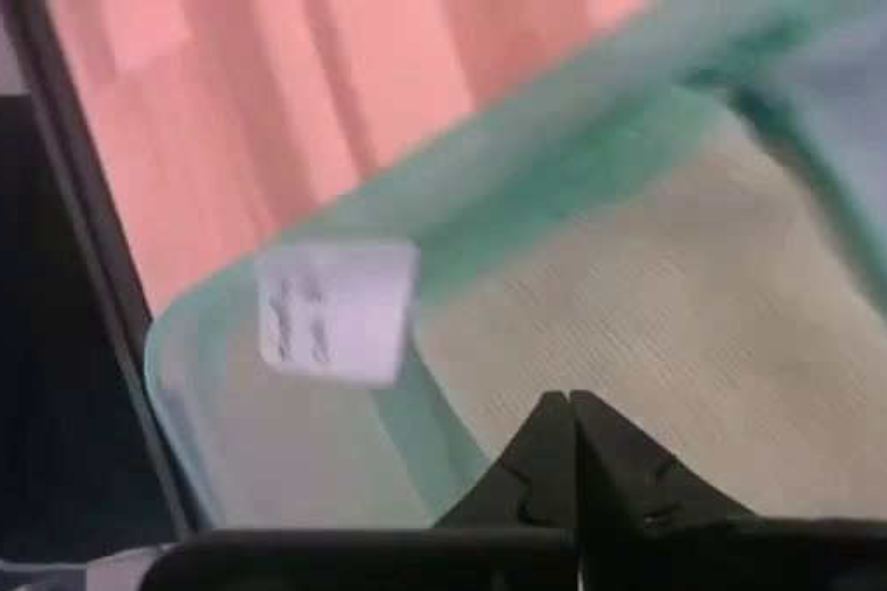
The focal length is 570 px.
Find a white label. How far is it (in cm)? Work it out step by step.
Pixel: (336, 310)
Edge pixels: (336, 240), (336, 379)
Size in the image = 379 − 240 = 139 px
True size ≈ 4.6 cm
Distance from the camera = focal length × true size / size in the image = 570 × 4.6 / 139 = 18.9 cm
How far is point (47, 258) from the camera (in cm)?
21.8
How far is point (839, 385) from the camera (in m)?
0.150
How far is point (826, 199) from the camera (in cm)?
14.8
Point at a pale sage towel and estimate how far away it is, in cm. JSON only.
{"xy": [733, 329], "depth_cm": 15.6}
